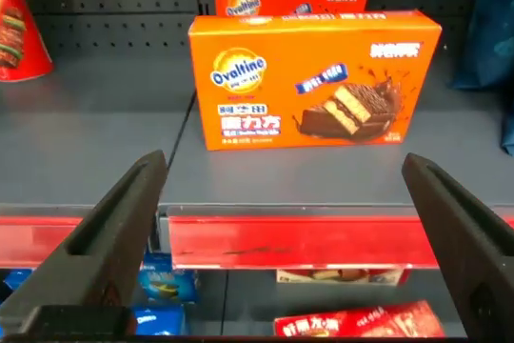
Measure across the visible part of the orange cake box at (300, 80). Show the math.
Real size ≈ 17.4 cm
Edges: (196, 83), (424, 78)
Size in the image = √((424 − 196)² + (83 − 78)²) = 228 px
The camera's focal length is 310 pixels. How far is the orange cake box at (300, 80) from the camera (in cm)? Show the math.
Depth = focal length × real size / size in the image = 310 × 17.4 / 228 = 23.7 cm
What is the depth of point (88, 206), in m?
0.228
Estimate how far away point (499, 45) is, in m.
0.320
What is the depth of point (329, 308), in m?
0.586
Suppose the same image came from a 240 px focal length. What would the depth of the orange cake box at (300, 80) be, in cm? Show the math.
Depth = focal length × real size / size in the image = 240 × 17.4 / 228 = 18.3 cm
